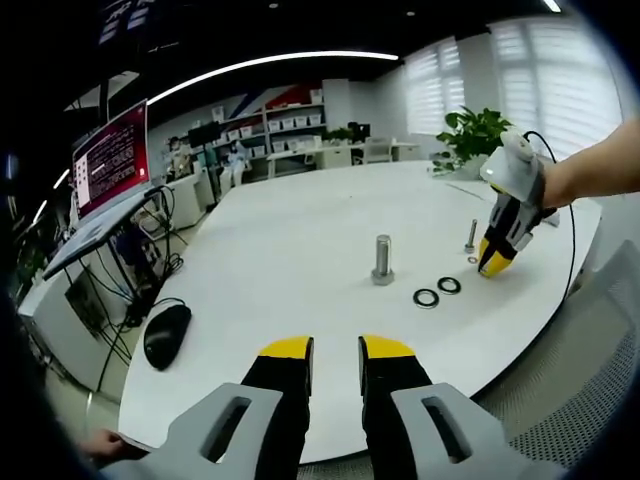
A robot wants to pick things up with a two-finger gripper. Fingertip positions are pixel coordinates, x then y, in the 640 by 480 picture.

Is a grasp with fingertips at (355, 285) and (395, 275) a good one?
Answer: No

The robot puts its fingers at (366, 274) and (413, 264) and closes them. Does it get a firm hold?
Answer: No

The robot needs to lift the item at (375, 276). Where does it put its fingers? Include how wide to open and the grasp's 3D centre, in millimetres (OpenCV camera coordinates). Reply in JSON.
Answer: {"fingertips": [[369, 258], [397, 259]], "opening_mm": 39, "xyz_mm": [70, 20, 282]}

